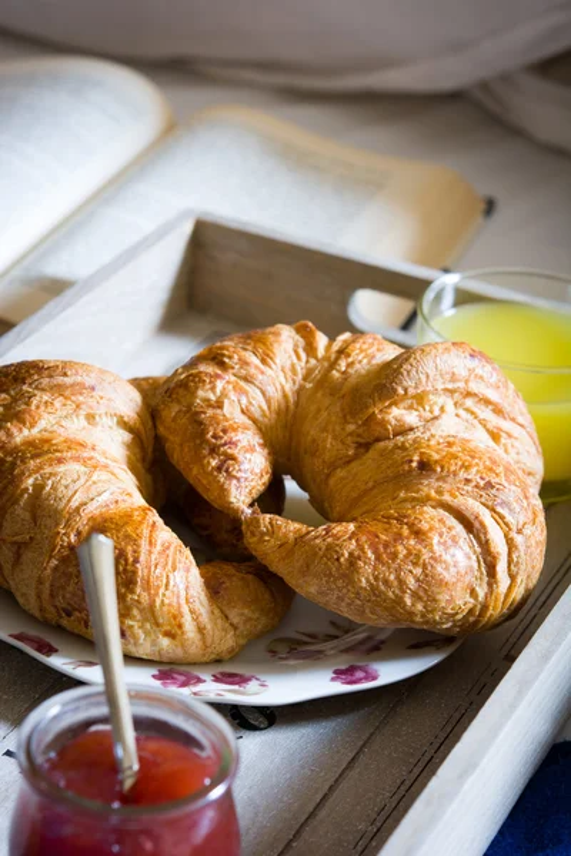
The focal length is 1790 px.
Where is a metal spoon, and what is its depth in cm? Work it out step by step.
Pixel: (109, 648)
Opposite edges: (94, 534), (129, 788)
Apparent size = √((129 - 94)² + (788 - 534)²) = 256 px
Physical size ≈ 7.1 cm
Distance = focal length × physical size / apparent size = 1790 × 7.1 / 256 = 49.6 cm
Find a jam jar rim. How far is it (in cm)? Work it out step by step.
Pixel: (129, 812)
Opposite edges: (17, 752), (234, 761)
Apparent size = √((234 - 17)² + (761 - 752)²) = 217 px
Physical size ≈ 6.0 cm
Distance = focal length × physical size / apparent size = 1790 × 6.0 / 217 = 49.5 cm
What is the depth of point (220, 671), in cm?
64.1
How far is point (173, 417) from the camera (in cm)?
70.4
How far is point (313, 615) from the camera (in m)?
0.69
